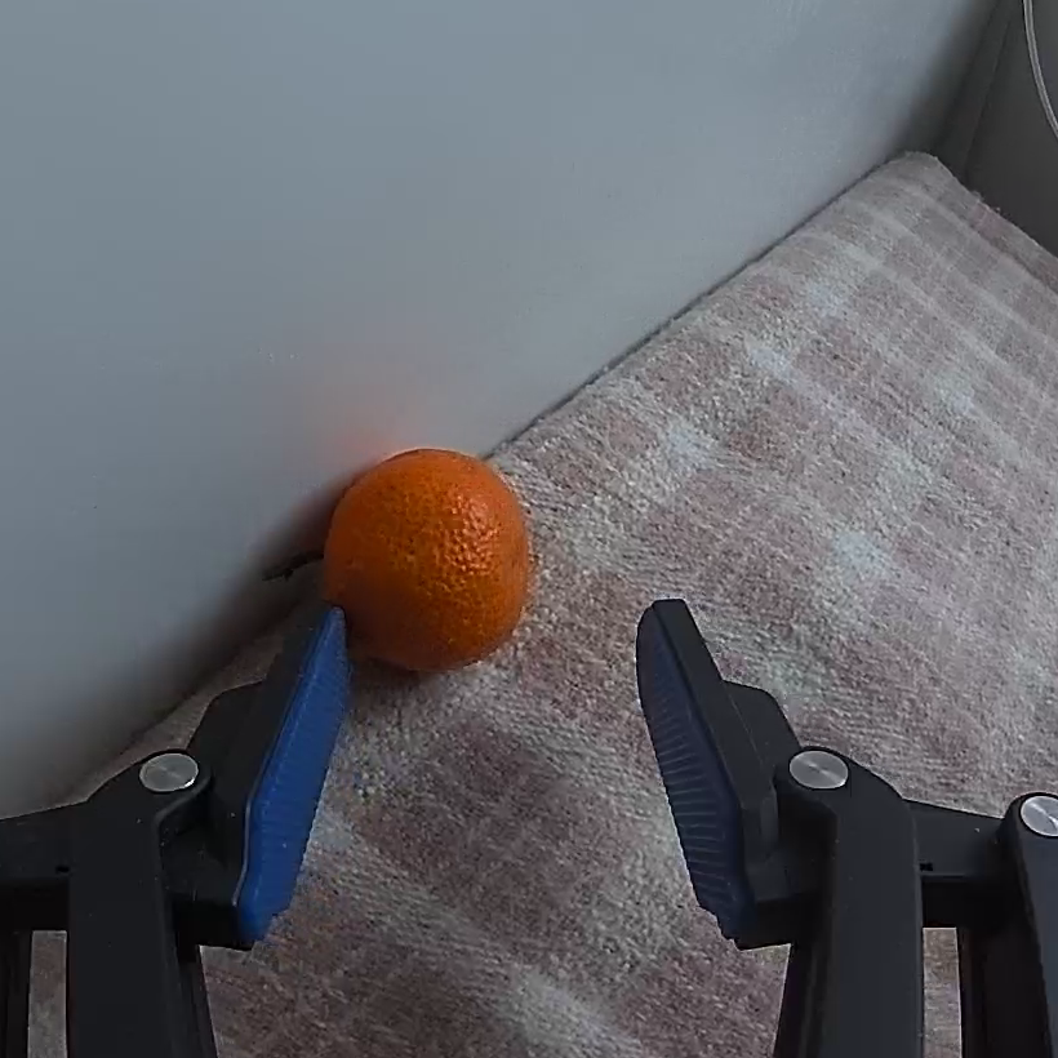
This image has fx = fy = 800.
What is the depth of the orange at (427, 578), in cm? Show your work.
Real size ≈ 3.5 cm
Edge pixels: (427, 449), (427, 672)
Apparent size = 672 − 449 = 223 px
Distance = focal length × real size ÷ apparent size = 800 × 3.5 ÷ 223 = 12.6 cm
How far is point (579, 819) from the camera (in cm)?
11.6
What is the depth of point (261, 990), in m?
0.09
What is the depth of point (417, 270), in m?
0.10
